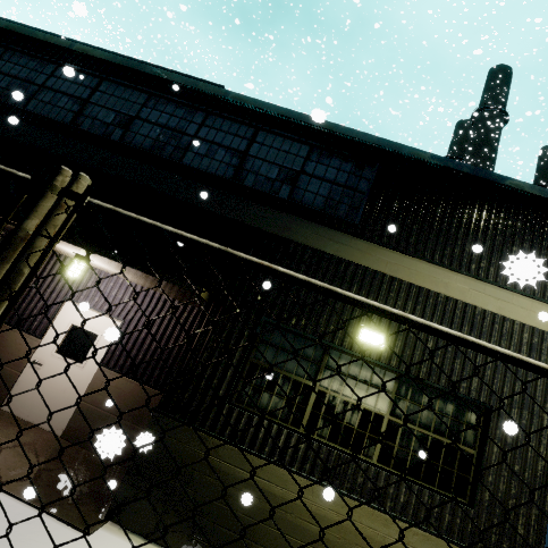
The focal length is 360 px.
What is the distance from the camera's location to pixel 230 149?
7570mm

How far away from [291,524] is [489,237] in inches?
229

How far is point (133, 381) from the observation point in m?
8.22

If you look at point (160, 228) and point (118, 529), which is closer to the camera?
point (160, 228)

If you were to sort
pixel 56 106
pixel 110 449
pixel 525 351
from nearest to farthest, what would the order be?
pixel 110 449 < pixel 525 351 < pixel 56 106

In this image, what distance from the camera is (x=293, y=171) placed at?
24.1 ft

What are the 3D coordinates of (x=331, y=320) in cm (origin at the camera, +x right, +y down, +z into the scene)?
(102, 78, 632)

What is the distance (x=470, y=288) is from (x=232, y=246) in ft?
14.4

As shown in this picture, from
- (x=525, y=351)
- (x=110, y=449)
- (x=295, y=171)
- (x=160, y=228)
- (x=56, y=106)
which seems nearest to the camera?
(x=160, y=228)

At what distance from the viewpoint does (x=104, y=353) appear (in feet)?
27.5

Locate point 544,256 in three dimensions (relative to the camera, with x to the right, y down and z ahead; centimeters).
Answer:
(500, -33, 639)

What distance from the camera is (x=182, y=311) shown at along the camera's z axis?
28.1 feet

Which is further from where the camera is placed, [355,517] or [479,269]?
[479,269]

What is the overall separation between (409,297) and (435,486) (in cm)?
288

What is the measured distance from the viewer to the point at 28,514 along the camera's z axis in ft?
17.1

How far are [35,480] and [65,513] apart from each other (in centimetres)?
93

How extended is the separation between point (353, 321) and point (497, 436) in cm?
277

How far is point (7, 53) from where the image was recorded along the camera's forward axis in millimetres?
8646

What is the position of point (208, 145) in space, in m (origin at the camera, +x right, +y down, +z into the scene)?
(-1.38, -2.76, 7.62)

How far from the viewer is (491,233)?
21.6ft

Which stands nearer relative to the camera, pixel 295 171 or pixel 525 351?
pixel 525 351

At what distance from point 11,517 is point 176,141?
6.55 metres

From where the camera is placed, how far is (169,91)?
7.91 m
